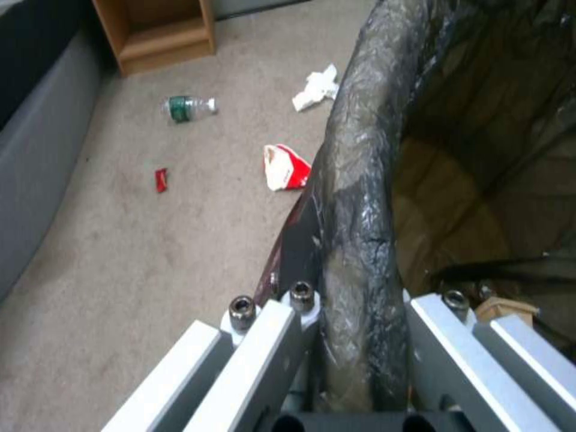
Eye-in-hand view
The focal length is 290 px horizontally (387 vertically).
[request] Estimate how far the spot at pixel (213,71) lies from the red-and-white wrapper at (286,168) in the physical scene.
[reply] Just about 578 millimetres.
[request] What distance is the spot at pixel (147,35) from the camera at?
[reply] Roughly 1221 millimetres.
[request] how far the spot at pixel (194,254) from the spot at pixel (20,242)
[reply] I'd say 423 millimetres.
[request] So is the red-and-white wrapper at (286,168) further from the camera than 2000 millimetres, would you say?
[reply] no
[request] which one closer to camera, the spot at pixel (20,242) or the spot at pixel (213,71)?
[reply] The spot at pixel (20,242) is the nearer one.
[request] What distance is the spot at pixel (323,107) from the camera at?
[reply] Looks like 915 millimetres.
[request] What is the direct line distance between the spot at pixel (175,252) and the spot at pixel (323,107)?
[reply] It comes to 545 millimetres.
